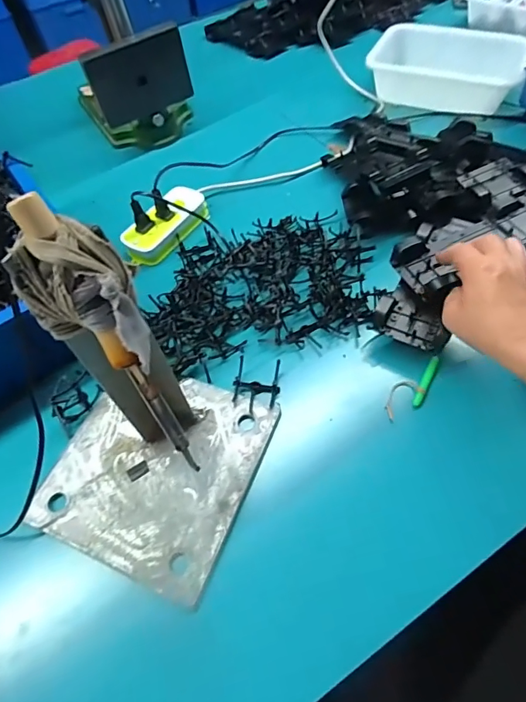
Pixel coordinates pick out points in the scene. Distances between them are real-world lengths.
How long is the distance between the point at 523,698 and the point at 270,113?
0.878 meters

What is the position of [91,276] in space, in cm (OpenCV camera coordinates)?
(-10.1, -4.4, 25.2)

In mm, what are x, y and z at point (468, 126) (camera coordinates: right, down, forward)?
(300, -327, 624)

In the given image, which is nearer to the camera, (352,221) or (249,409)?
(249,409)

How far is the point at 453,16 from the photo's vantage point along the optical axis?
98.4cm

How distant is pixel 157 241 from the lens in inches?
23.24

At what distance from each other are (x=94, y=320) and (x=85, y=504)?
0.241m

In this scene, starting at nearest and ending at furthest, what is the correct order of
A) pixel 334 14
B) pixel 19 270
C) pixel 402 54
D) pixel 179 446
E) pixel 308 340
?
pixel 19 270 < pixel 179 446 < pixel 308 340 < pixel 402 54 < pixel 334 14

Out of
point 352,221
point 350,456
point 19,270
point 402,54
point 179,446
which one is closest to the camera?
point 19,270

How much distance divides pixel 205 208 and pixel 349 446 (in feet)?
1.345

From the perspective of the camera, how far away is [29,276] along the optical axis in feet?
0.837

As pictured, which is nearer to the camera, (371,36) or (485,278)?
(485,278)

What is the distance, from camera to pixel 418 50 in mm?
770

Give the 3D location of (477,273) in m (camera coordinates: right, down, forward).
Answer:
(0.187, -0.067, 0.373)

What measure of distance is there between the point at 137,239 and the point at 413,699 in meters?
0.625

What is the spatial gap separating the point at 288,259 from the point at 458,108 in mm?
458

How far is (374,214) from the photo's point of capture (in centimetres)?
57.0

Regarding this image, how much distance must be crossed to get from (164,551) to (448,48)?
35.39 inches

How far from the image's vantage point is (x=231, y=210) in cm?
64.7

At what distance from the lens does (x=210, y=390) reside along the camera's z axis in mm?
474

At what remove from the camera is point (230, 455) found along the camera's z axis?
1.412ft

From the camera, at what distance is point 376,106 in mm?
750

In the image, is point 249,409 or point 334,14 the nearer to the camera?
point 249,409
